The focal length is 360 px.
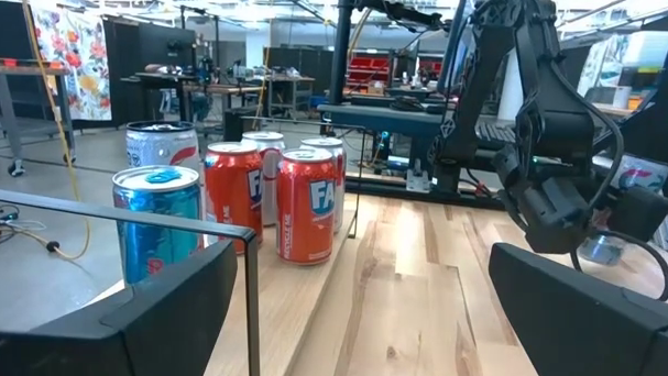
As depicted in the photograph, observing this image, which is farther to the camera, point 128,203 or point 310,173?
point 310,173

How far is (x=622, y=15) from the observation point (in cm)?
374.6

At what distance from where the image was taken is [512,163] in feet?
1.479

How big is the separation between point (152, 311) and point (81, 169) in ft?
14.733

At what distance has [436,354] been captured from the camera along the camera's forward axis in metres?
0.344

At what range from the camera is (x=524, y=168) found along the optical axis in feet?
1.387

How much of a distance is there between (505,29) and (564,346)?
1.988ft

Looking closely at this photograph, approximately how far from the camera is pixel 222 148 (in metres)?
0.393

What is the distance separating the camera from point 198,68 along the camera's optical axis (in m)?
4.589

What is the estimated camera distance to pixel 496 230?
0.656 metres

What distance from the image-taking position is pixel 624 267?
551mm

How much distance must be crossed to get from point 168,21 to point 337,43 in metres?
4.534

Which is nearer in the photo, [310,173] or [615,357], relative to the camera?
[615,357]

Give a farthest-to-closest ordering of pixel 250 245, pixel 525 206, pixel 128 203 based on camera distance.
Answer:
pixel 525 206
pixel 128 203
pixel 250 245

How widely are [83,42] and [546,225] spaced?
5.399 metres

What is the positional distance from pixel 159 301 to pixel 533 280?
0.085 m

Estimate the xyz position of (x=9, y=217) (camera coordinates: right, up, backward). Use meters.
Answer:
(-2.569, -0.231, -2.774)

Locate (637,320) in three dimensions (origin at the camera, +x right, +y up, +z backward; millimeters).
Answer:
(54, -23, -62)

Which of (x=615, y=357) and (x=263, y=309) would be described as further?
(x=263, y=309)

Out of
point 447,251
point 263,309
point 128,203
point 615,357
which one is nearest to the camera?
point 615,357

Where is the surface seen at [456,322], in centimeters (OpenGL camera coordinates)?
(13.6, -15.0, -39.3)

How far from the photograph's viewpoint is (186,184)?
0.735ft

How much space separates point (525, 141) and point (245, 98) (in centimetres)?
460.7
